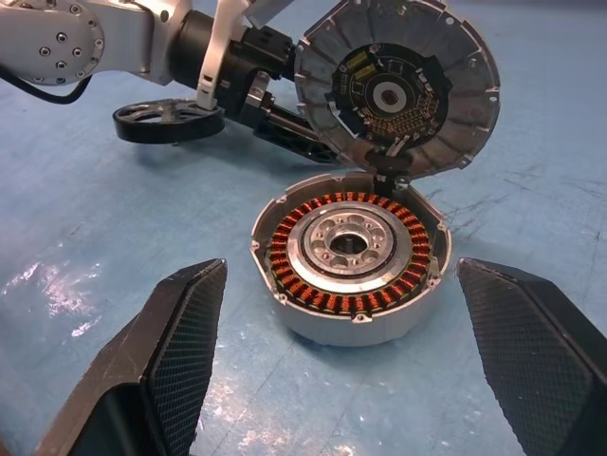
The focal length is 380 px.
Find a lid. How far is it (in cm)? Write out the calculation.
Position in the image: (396, 78)
Edges: (297, 89), (499, 89)
Span in pixels = 499 − 297 = 202 px
True span ≈ 9.0 cm
Depth = focal length × true span ÷ span in pixels = 380 × 9.0 ÷ 202 = 16.9 cm
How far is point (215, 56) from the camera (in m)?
0.239
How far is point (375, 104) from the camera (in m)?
0.180
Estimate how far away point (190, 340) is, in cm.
7.7
